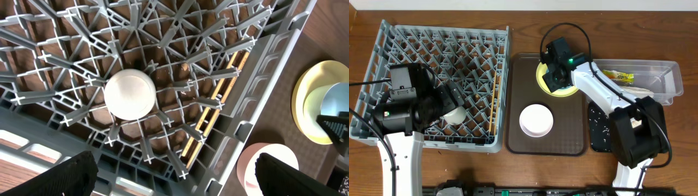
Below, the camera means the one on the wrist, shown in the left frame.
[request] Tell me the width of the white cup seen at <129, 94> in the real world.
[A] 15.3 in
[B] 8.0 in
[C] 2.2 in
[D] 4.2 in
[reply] [C] 2.2 in
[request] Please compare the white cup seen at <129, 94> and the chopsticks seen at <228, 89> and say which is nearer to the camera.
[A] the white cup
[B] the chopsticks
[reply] [A] the white cup
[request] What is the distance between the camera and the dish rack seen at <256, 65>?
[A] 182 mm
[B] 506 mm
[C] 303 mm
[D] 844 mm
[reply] [C] 303 mm
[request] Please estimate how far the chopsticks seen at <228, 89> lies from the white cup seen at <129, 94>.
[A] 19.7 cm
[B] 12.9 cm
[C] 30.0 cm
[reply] [A] 19.7 cm
